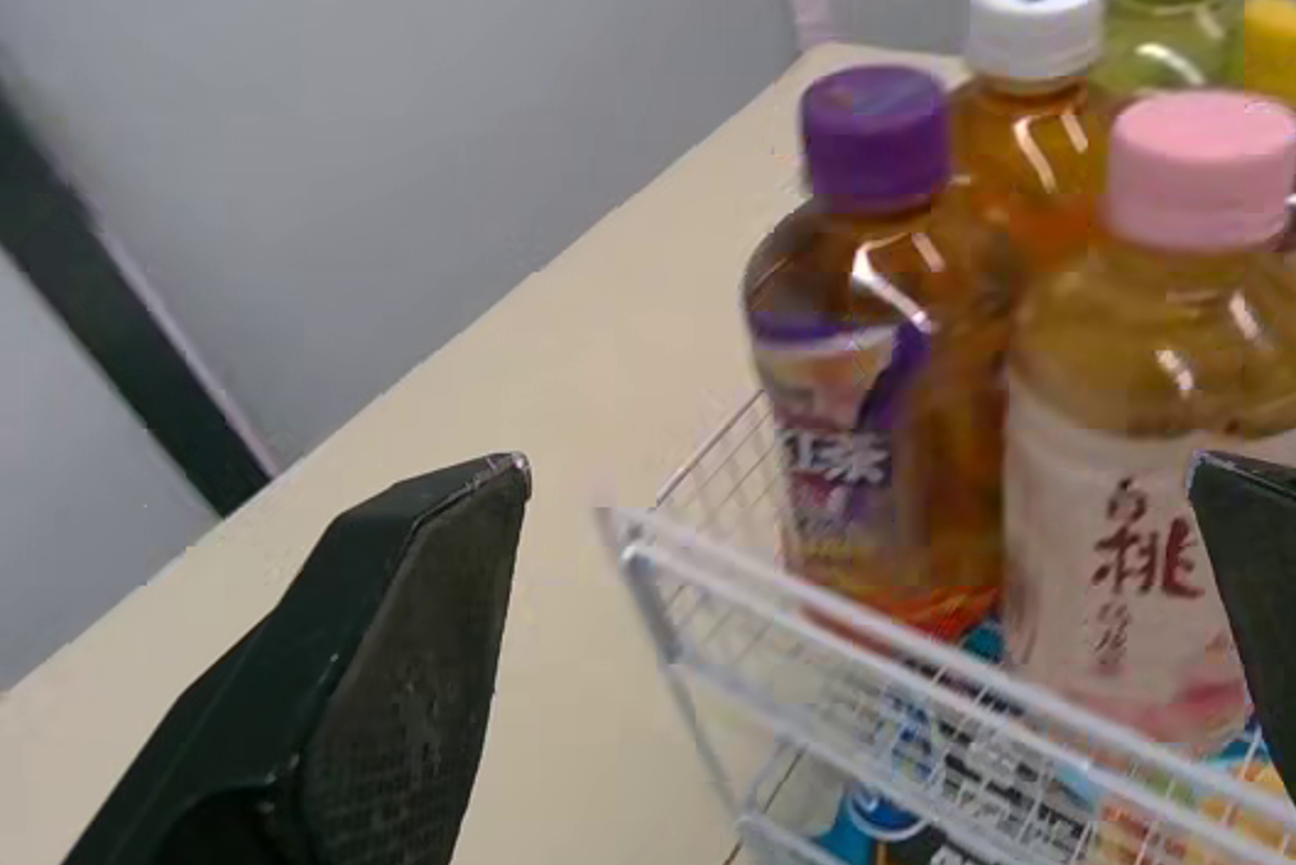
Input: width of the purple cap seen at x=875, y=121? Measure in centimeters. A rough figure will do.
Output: 3 centimeters
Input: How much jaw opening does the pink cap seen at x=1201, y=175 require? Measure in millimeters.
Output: 29 millimeters
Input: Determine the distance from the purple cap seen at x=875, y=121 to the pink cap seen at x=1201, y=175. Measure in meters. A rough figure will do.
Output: 0.06 meters
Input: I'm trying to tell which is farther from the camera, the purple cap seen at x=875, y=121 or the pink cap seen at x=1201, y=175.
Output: The purple cap
